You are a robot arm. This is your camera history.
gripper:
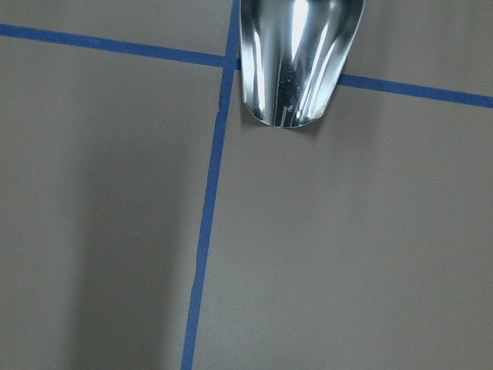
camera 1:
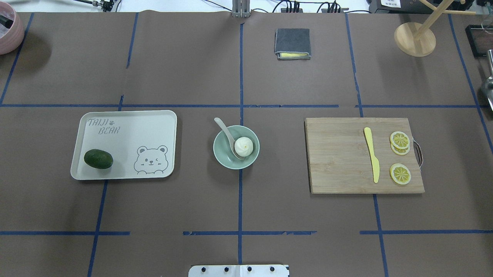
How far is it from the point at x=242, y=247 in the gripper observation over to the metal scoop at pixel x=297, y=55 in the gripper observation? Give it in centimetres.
approximately 17.4 centimetres
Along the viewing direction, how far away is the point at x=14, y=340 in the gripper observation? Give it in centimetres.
approximately 32.7 centimetres
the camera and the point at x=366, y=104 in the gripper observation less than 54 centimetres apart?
yes
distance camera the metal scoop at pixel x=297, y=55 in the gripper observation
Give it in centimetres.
approximately 29.5 centimetres
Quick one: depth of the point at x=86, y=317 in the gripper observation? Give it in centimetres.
approximately 32.7 centimetres
